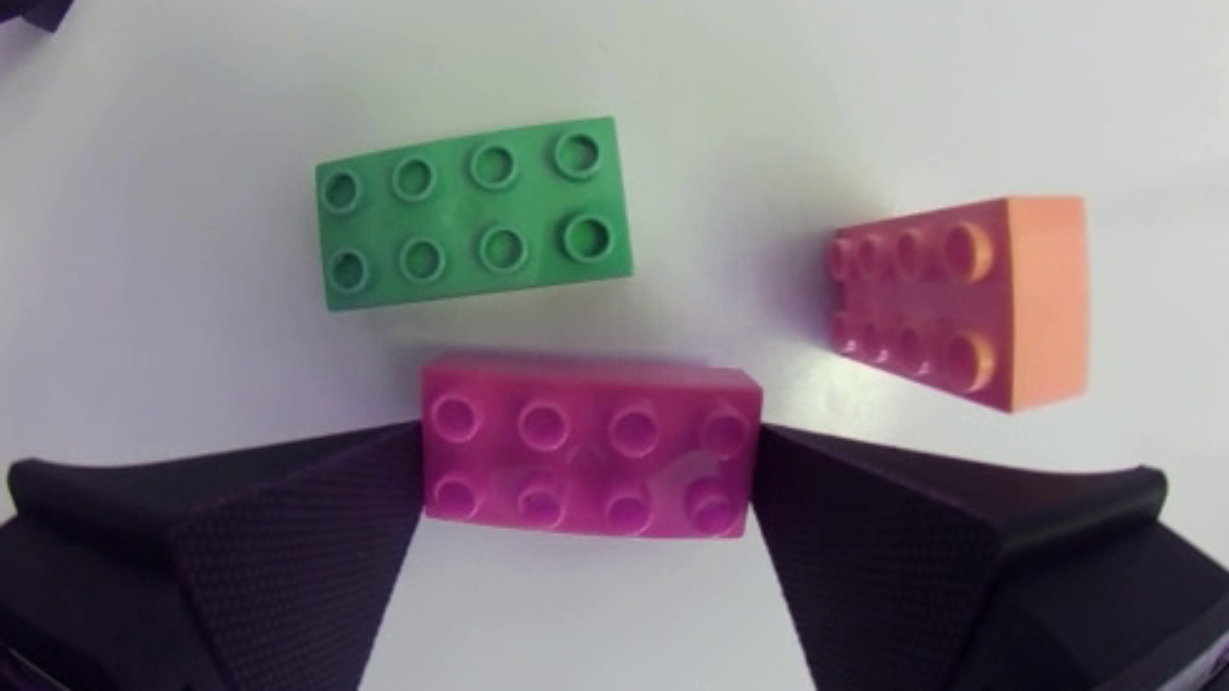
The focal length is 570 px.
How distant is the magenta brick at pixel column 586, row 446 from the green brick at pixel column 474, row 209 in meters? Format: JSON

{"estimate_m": 0.050}

